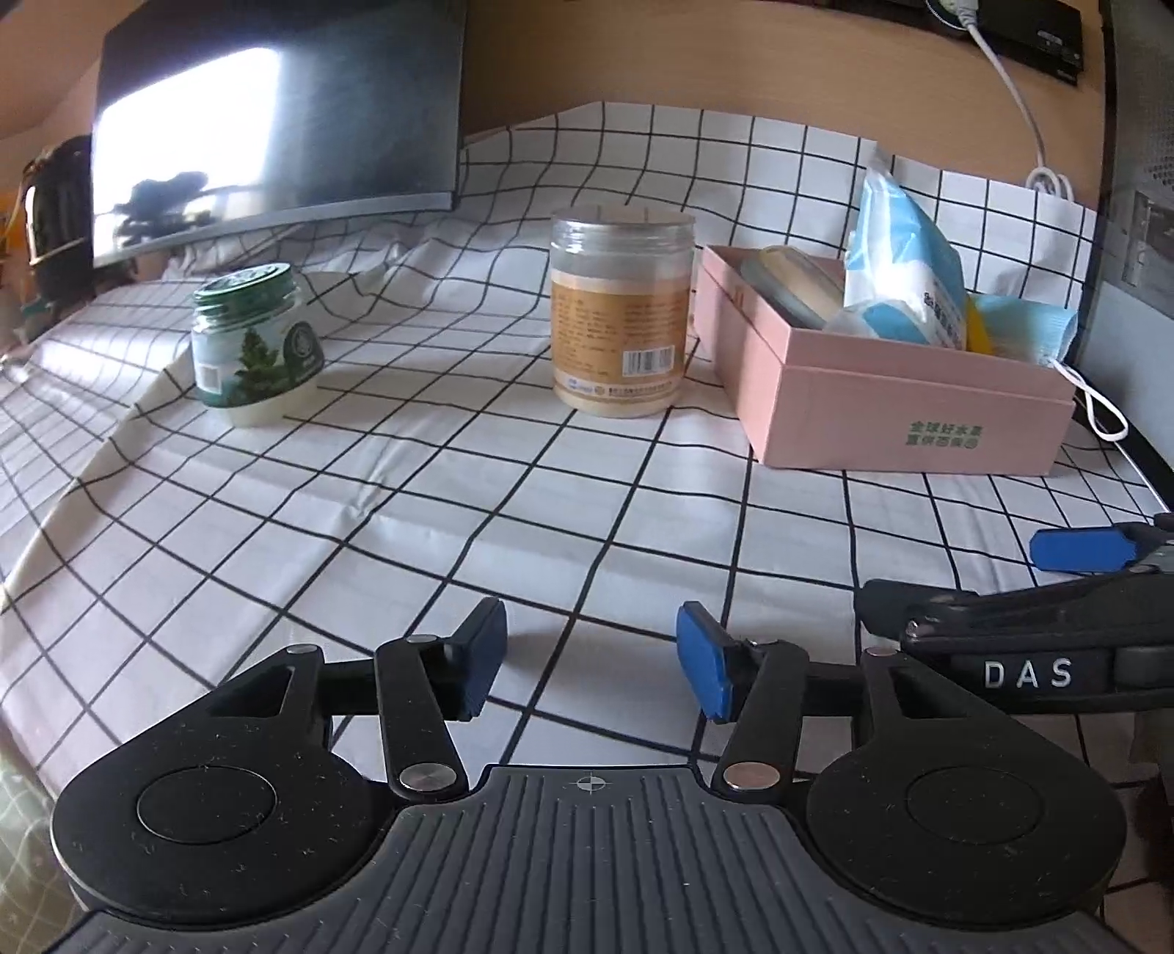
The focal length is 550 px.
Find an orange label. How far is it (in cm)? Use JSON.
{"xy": [624, 309], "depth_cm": 26.5}
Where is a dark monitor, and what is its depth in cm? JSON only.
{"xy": [279, 111], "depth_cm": 38.5}
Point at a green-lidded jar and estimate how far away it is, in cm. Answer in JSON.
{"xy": [254, 335], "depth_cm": 26.9}
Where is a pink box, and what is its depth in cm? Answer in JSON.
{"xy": [903, 412], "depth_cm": 22.7}
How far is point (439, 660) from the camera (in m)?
0.098
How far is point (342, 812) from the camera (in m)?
0.050
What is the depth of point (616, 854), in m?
0.048
